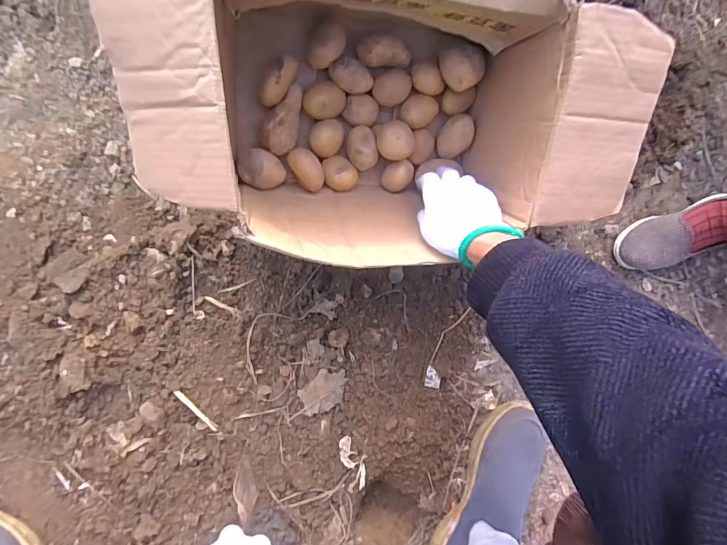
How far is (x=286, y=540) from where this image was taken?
574mm

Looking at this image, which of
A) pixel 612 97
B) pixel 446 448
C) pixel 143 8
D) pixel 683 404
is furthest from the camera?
pixel 446 448

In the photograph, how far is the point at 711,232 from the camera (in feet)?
2.180

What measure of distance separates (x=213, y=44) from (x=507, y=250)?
0.309 m

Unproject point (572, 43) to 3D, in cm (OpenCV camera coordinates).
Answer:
(20.8, -22.8, 41.3)

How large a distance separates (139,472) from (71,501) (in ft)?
0.292

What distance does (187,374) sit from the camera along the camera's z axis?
22.79 inches

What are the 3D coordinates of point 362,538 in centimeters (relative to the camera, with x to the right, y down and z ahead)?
(-0.1, 39.2, 60.9)

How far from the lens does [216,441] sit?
0.575 meters

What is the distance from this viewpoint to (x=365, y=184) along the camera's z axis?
0.635 m

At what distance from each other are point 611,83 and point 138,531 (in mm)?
788

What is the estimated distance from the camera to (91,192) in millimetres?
578

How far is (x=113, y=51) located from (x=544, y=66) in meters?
0.432

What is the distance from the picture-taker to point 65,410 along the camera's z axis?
54.4 centimetres

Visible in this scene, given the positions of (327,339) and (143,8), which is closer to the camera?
(143,8)

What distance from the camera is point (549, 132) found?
0.440 m

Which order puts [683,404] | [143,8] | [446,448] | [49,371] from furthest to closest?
1. [446,448]
2. [49,371]
3. [143,8]
4. [683,404]

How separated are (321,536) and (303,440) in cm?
14.0

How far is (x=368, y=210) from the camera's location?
1.948 feet

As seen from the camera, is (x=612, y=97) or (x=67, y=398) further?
(x=67, y=398)

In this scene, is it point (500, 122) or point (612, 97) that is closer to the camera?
point (612, 97)

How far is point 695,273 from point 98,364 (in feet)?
3.161

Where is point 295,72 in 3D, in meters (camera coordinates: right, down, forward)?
(-0.090, -0.266, 0.551)
